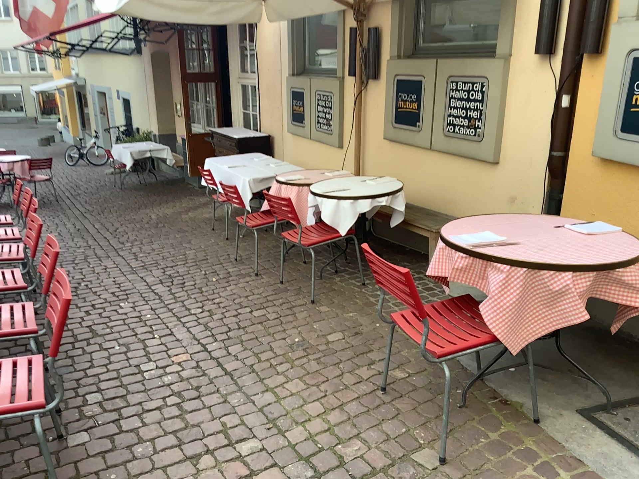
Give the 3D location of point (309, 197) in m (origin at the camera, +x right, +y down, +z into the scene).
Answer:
(-0.03, -0.32, 3.93)

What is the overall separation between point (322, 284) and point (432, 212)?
4.06ft

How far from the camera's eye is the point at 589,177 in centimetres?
309

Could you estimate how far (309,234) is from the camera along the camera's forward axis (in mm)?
3895

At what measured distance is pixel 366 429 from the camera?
2252 mm

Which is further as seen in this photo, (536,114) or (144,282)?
(144,282)

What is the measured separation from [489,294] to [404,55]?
3112 mm

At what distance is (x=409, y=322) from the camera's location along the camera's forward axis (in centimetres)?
221

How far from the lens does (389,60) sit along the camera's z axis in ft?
15.9

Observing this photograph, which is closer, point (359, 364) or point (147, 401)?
point (147, 401)

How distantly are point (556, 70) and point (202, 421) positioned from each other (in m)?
2.76

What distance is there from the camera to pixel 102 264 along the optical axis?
484 cm

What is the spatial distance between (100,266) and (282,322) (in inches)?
86.4

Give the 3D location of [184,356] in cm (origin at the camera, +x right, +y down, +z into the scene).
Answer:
(-73, 66, 301)

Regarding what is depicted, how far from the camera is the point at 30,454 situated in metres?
2.17

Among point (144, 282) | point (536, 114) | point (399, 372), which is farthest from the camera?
point (144, 282)

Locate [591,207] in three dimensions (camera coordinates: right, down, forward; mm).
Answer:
(1612, -190, 3088)

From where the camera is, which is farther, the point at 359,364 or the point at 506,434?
the point at 359,364

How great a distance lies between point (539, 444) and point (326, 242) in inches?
83.2

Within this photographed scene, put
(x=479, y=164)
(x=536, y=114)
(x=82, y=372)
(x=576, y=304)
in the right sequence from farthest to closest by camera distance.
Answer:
1. (x=479, y=164)
2. (x=536, y=114)
3. (x=82, y=372)
4. (x=576, y=304)

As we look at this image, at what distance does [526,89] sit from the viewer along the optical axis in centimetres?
345

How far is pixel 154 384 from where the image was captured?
2.71 metres

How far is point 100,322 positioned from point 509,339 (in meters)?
2.66
